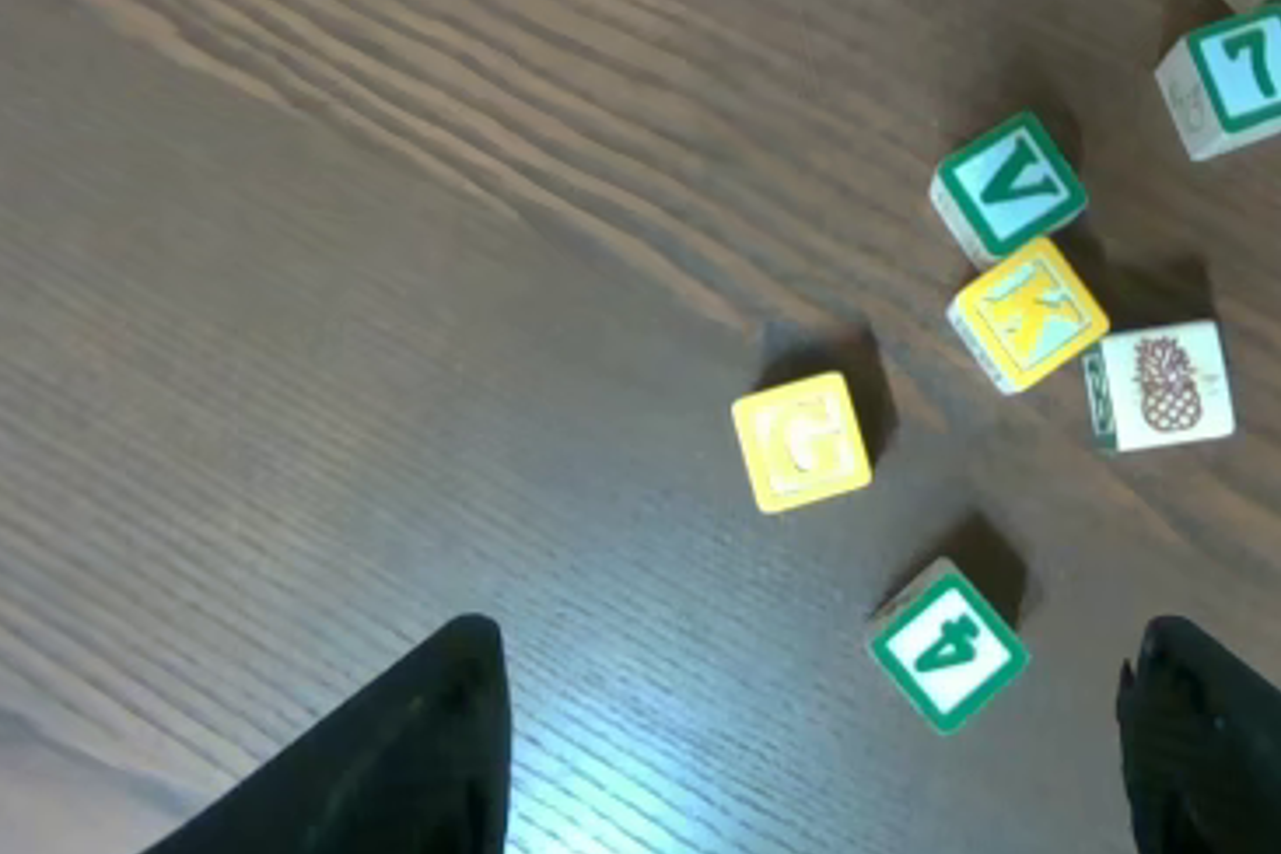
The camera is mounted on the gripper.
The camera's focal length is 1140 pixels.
From where the picture was taken, the pineapple drawing at (1160, 365) is about 11.4 inches away.
The width across the yellow cube at (803, 439) works out to 1.2 inches.
